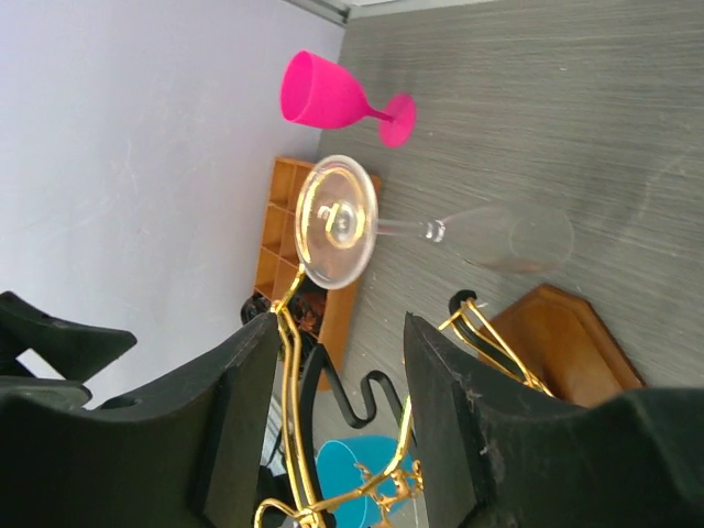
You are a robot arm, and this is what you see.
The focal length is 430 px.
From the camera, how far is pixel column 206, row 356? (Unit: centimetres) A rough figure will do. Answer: Its depth is about 10 centimetres.
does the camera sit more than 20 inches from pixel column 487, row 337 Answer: no
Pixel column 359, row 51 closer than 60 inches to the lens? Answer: yes
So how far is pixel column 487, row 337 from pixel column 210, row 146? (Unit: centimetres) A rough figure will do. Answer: Approximately 56 centimetres.
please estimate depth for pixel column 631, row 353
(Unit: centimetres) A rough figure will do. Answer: It's about 36 centimetres away.
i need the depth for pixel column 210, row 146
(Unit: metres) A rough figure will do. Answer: Close to 0.74 metres.
